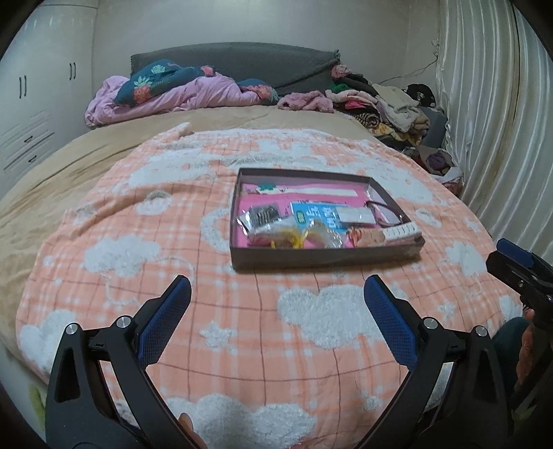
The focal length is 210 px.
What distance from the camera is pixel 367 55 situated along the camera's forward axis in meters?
1.62

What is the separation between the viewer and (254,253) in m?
0.25

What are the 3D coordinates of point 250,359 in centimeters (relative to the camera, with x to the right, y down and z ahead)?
(-2.5, 14.0, 18.0)

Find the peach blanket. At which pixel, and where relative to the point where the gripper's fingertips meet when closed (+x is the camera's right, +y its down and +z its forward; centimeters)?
(242, 345), offset (-3.4, 9.5, 5.9)

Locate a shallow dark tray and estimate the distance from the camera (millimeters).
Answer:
(325, 257), 267 millimeters

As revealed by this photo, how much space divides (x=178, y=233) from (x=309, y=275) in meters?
0.20

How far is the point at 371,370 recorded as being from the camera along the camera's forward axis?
0.565ft

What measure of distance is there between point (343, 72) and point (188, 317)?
2.21 meters

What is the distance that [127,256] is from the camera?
0.826ft

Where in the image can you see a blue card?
(313,214)

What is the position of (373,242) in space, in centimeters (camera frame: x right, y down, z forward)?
(14.2, 3.4, 28.8)

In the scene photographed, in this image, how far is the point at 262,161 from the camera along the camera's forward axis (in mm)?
538

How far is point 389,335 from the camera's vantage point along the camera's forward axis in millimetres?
75

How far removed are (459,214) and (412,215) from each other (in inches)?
7.90

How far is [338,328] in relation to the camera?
21.4cm

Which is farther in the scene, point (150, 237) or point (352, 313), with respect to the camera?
point (150, 237)

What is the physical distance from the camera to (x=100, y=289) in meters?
0.20

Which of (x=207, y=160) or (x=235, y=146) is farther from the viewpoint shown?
(x=235, y=146)

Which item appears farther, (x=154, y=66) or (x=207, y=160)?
(x=154, y=66)

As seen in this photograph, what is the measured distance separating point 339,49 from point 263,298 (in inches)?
96.01
